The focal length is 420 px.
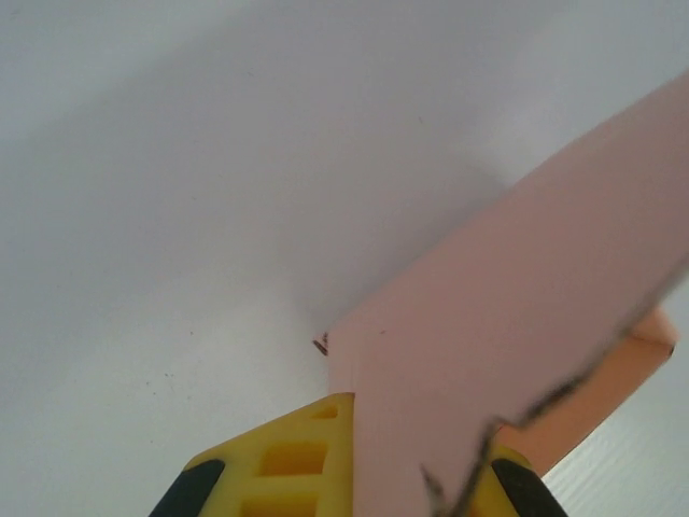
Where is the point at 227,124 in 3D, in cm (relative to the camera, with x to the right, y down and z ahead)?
(-6.6, -7.8, 24.6)

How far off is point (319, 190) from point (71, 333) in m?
0.151

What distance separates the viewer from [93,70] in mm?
243

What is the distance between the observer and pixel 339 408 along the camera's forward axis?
0.082 m

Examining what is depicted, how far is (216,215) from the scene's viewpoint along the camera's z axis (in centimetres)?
23.5

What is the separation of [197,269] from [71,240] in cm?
6.9

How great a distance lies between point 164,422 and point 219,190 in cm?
12.6

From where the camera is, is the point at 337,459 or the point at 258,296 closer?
the point at 337,459

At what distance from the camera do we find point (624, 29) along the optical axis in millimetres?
287

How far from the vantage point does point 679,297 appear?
25.5cm

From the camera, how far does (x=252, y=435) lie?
0.236 feet

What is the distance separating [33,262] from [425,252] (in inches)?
8.33

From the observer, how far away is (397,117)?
258mm

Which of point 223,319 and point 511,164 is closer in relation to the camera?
point 223,319

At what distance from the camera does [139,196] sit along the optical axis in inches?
9.15

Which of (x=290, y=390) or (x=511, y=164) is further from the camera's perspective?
(x=511, y=164)

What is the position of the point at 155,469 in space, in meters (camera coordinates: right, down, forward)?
(-0.092, 0.105, 0.208)
